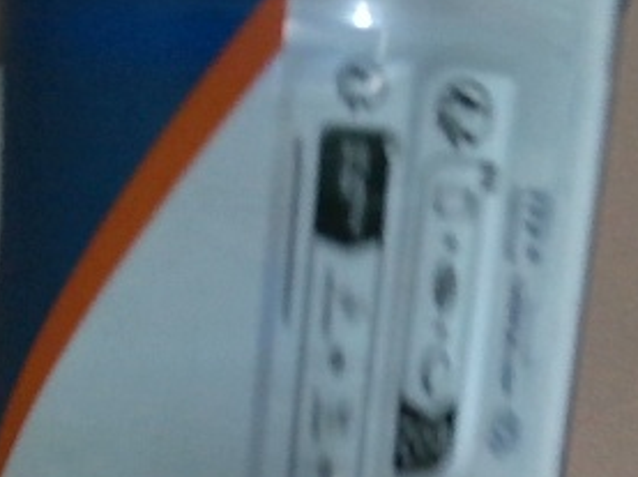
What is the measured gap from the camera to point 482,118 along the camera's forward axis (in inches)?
3.48

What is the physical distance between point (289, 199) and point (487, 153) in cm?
2.1

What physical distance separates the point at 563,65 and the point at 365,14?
0.028 meters

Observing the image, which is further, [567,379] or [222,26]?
[567,379]

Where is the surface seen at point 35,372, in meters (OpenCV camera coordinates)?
(-0.028, 0.013, 0.087)

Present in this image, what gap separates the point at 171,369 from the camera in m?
0.082

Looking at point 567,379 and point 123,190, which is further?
point 567,379

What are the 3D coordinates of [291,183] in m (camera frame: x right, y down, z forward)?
(-0.002, -0.005, 0.082)

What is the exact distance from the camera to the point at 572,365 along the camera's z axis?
0.387 ft

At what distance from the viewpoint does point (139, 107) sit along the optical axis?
0.084 metres

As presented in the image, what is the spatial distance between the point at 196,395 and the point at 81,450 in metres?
0.013

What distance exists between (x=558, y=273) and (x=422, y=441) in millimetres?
30

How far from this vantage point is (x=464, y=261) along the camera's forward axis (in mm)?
88

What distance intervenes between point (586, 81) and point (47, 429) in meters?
0.074

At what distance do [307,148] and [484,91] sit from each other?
19 millimetres

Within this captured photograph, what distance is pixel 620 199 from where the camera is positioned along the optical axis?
16.5cm

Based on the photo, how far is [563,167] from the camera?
0.339 ft

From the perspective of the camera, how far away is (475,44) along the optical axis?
0.088 m

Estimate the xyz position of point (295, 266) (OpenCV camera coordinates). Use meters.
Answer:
(-0.002, 0.003, 0.082)

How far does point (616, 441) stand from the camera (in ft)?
0.538

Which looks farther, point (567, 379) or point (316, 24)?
point (567, 379)
